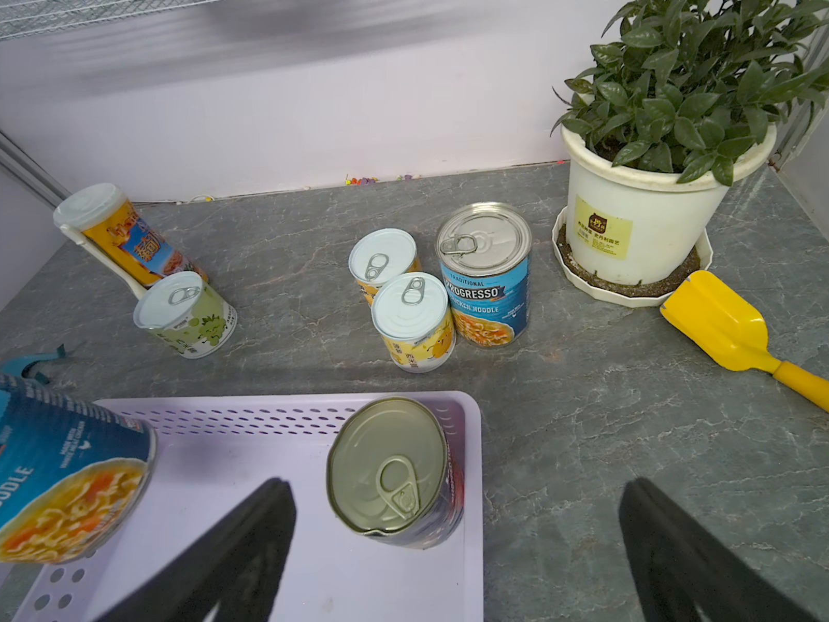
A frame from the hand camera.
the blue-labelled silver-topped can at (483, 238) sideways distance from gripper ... right by 24 mm
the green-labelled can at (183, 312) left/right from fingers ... left by 290 mm
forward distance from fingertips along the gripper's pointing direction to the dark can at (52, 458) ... 65 mm
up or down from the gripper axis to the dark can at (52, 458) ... down
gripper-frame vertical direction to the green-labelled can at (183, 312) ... down
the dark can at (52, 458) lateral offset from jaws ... left by 211 mm
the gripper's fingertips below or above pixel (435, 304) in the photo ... below
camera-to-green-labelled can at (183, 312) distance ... 370 mm
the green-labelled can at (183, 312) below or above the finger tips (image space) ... above
